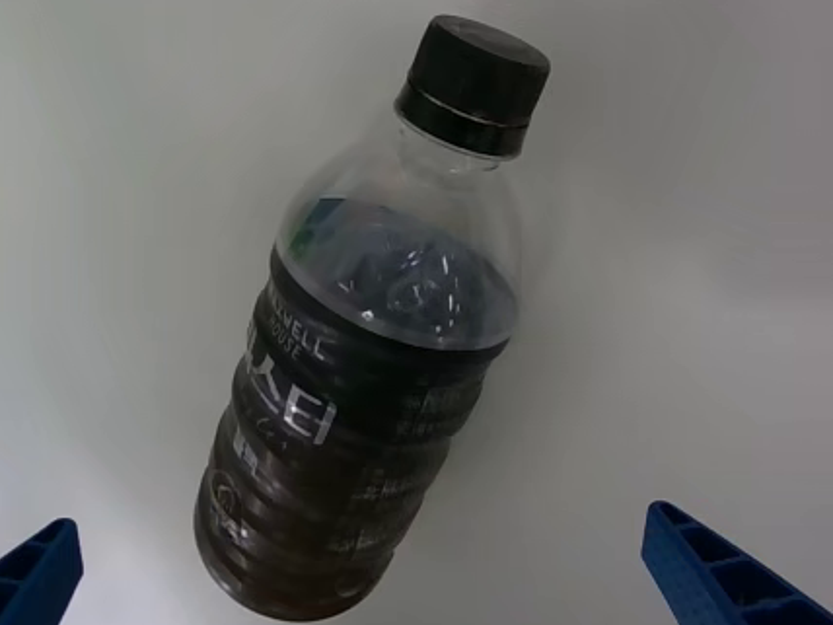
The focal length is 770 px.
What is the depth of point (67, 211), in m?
0.331
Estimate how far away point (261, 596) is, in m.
0.237
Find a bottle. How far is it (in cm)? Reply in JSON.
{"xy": [386, 300], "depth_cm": 18.2}
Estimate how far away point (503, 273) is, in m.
0.209
